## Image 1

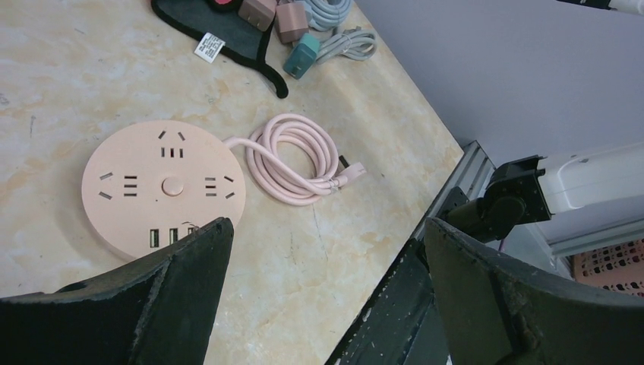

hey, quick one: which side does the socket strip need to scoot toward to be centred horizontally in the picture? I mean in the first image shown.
right

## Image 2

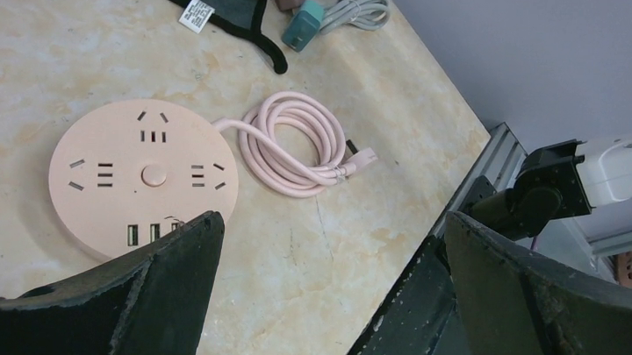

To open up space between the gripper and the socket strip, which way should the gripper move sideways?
right

